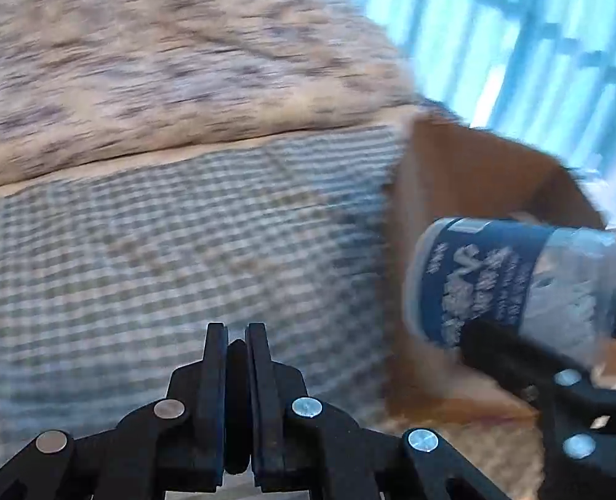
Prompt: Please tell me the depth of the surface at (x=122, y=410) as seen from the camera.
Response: roughly 25.1 cm

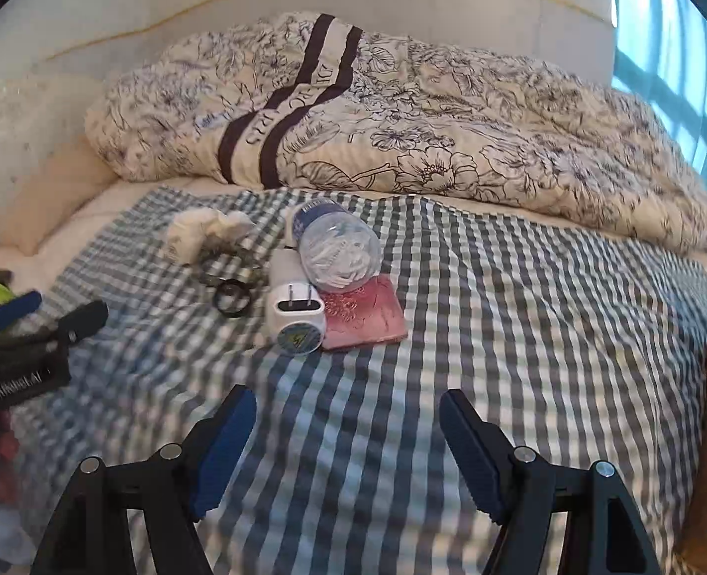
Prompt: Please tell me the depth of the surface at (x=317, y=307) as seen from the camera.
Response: roughly 20.6 cm

